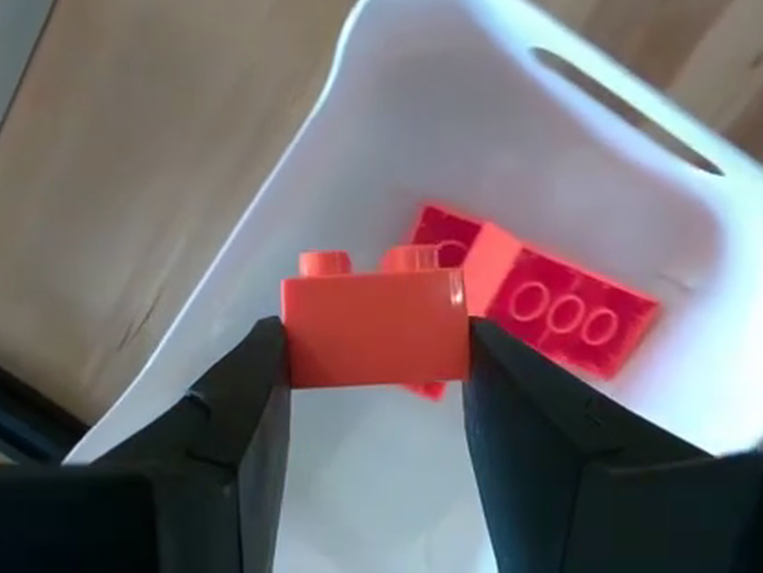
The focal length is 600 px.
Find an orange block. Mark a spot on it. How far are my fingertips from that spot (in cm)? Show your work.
Where the fingertips would meet: at (376, 352), depth ≈ 11.0 cm
Orange block: at (371, 324), depth ≈ 9.8 cm
Forward = object depth - fingertip depth = 9.8 - 11.0 = -1.2 cm
Right of the fingertips ≈ -0.2 cm
Down from the fingertips ≈ -0.7 cm
Distance = √(forward² + right² + down²) = √((-1.2)² + (-0.2)² + (-0.7)²) = 1.4 cm
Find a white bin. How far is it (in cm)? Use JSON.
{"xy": [758, 243], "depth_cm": 19.7}
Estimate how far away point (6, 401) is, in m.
0.258
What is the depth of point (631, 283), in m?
0.216
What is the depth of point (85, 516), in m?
0.034
